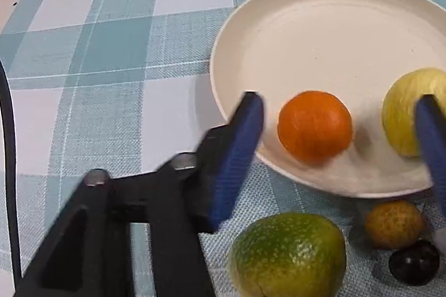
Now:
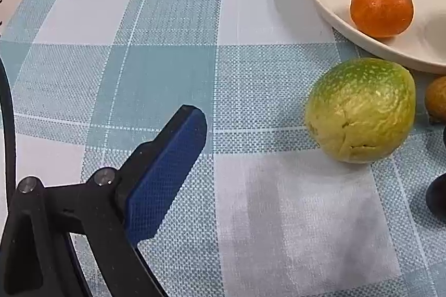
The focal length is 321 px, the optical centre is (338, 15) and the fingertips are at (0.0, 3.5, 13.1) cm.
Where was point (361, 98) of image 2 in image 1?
[273, 277]
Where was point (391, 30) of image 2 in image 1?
[326, 154]
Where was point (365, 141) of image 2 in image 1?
out of view
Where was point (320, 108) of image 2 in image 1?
[237, 279]
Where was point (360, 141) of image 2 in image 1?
out of view
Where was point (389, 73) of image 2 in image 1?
[304, 244]
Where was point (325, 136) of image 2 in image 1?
out of view
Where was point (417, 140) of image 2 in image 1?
[360, 270]
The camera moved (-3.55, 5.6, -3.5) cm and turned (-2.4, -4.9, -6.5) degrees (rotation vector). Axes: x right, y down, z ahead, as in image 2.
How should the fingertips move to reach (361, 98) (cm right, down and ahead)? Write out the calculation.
In image 1: (273, 277)
Lens distortion: too large to triangulate
Depth by eye: about 12.8 cm
Right of the camera = (x - centre x) * depth / focal length = (361 - 338) * 12.8 / 321 = 0.9 cm
Down from the camera = (y - centre y) * depth / focal length = (98 - 15) * 12.8 / 321 = 3.3 cm
From the fingertips = (right, down, depth) - fingertips = (0.9, 3.3, 12.8) - (0.0, 3.5, 13.1) = (0.9, -0.2, -0.3) cm
Between the fingers? yes
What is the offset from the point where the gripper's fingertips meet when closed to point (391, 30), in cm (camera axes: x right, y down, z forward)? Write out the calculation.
In image 1: (326, 154)
Lens distortion: large, but it has little effect on this depth
With the camera's turn undone = (326, 154) rotated by (2.4, 4.9, 6.5) degrees = (339, 137)
Disparity in y = 137 - 30 = 107 px
Pixels from centre = 137 - 15 = 122 px
Depth = (focal length * move down - pixels from centre * move ahead) / disparity = (321 * 5.6 - 122 * (-3.5)) / 107 = (1797.6 - (-427)) / 107 = 2224.6 / 107 = 20.8 cm
Right of the camera = (x - centre x) * depth / focal length = (391 - 338) * 20.8 / 321 = 3.4 cm
Down from the camera = (y - centre y) * depth / focal length = (30 - 15) * 20.8 / 321 = 1.0 cm
From the fingertips = (right, down, depth) - fingertips = (3.4, 1.0, 20.8) - (0.0, 3.5, 13.1) = (3.4, -2.5, 7.7) cm
Between the fingers? no
